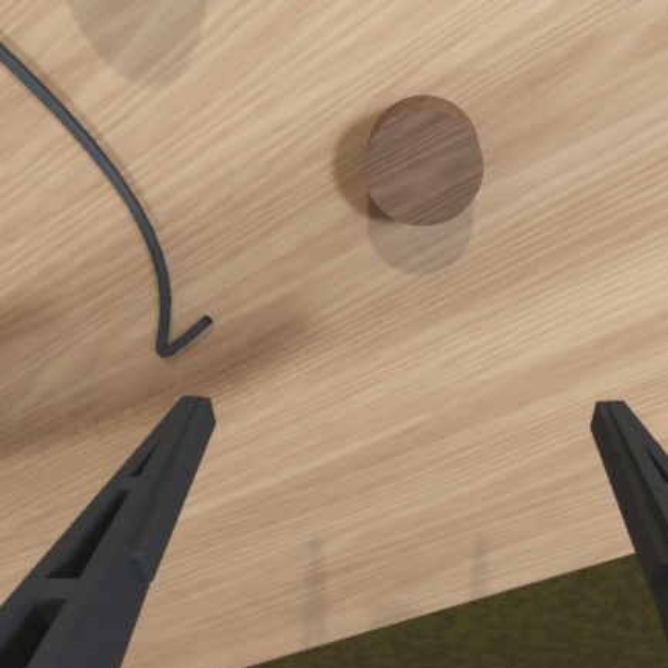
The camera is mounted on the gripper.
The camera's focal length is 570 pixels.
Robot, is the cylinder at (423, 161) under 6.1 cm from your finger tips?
Nope
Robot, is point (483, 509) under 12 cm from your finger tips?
Nope
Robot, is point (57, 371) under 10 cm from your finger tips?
Nope
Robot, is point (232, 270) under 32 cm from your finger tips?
Yep
